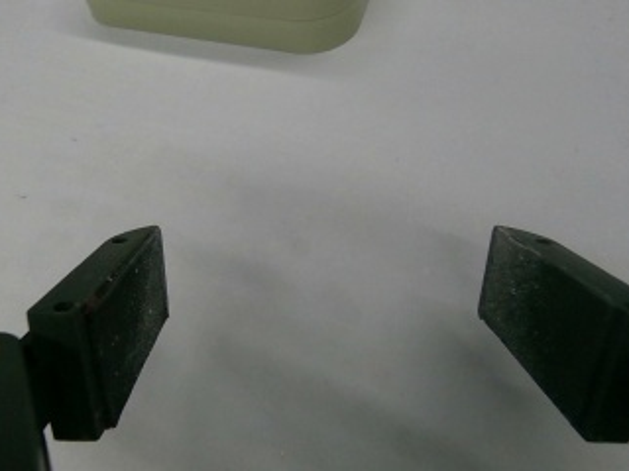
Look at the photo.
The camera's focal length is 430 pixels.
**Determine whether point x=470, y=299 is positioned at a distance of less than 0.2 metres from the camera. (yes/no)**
yes

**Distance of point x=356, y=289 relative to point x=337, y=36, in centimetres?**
~10.0 centimetres

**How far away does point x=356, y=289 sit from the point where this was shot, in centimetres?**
Depth: 11.9 centimetres.

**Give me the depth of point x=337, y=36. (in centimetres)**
Looks like 16.1 centimetres.

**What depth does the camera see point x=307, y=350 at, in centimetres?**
Roughly 11.2 centimetres.

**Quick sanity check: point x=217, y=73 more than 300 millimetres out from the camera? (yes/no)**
no

